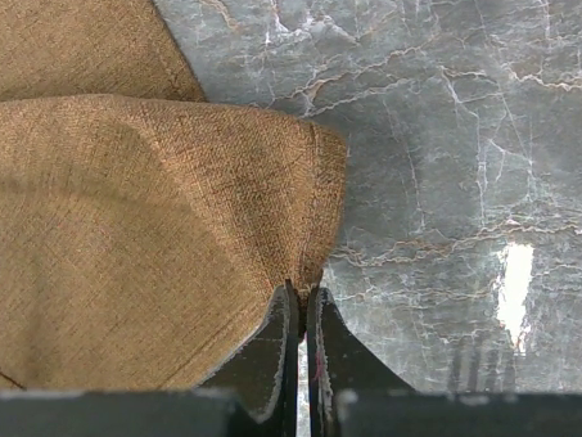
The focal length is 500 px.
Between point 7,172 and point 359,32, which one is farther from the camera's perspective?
point 7,172

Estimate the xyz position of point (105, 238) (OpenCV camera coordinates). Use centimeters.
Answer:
(-8.2, 0.9, 22.7)

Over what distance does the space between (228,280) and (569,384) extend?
13.6 cm

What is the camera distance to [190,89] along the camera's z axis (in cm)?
20.9

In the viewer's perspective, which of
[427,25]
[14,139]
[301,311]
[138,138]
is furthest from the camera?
[14,139]

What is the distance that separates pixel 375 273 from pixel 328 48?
0.09 m

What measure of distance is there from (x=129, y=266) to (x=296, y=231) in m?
0.09

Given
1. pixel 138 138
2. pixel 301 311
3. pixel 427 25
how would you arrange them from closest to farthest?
pixel 301 311 → pixel 427 25 → pixel 138 138

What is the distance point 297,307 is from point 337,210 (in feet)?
0.18

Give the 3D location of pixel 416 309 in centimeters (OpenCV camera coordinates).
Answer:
(4.8, 3.5, 18.9)

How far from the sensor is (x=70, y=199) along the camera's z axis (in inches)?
8.99

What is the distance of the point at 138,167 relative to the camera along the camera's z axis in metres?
0.21

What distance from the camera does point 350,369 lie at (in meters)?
0.09

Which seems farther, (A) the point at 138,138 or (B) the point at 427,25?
(A) the point at 138,138

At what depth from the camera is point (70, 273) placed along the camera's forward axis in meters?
0.23

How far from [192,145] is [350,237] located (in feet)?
0.22

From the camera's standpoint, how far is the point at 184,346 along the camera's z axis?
221 millimetres

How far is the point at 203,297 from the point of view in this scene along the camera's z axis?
216mm

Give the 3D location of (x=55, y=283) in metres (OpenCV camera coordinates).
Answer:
(-0.110, 0.030, 0.238)

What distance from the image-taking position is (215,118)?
180mm

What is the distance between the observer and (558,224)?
0.17 meters

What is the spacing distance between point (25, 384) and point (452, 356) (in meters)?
0.20

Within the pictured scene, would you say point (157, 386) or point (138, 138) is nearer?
point (138, 138)
